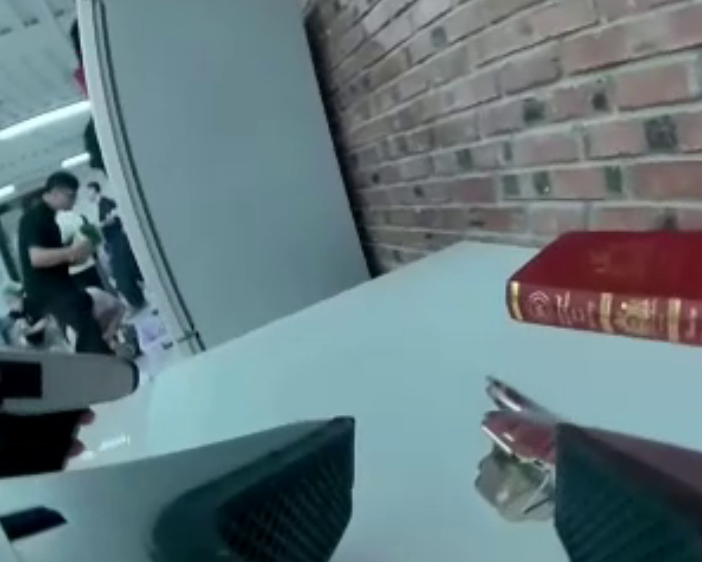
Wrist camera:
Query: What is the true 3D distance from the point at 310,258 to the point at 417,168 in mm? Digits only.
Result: 375
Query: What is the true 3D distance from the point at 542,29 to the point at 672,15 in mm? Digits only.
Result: 181
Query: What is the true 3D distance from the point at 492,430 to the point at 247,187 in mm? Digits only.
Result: 817
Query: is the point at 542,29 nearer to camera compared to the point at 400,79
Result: yep
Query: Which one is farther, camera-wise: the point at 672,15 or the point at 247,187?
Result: point at 247,187
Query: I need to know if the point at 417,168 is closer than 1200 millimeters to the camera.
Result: yep
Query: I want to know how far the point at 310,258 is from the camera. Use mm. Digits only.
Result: 964
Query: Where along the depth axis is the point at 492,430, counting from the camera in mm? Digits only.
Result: 177
